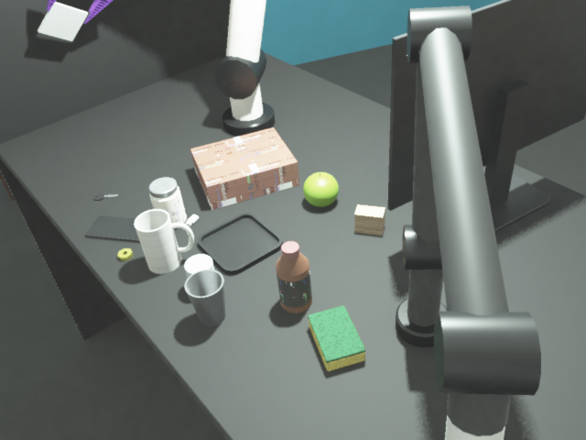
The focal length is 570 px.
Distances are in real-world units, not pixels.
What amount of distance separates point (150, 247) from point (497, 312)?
30.33 inches

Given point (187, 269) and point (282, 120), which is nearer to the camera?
point (187, 269)

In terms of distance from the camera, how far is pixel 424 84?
2.266 ft

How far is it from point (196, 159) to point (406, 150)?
21.45 inches

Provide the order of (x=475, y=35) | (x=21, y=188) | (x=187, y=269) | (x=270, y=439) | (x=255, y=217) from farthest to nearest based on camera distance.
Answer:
(x=21, y=188) > (x=255, y=217) > (x=187, y=269) > (x=475, y=35) > (x=270, y=439)

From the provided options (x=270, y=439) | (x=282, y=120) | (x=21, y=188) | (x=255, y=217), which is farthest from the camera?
(x=21, y=188)

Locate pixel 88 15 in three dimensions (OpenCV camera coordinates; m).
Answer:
(-0.536, -0.536, 1.505)

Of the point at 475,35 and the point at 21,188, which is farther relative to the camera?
the point at 21,188

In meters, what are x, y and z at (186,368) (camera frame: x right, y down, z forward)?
(-0.181, 0.250, 0.972)

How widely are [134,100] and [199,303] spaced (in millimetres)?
984

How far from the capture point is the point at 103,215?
1.309 meters

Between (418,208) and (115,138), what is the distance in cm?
103.5

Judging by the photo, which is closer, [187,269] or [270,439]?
[270,439]

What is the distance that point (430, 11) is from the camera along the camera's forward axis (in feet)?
2.394

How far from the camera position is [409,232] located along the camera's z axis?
856mm

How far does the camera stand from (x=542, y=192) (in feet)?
4.060

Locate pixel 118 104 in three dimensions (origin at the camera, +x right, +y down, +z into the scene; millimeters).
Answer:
(-531, -350, 1750)

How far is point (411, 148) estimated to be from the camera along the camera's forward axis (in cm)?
102.0

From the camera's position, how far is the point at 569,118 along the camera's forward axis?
4.070 ft

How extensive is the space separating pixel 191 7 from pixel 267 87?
1.185ft

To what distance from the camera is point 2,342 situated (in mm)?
2175

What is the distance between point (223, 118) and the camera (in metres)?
1.558

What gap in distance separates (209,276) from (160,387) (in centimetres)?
108.0
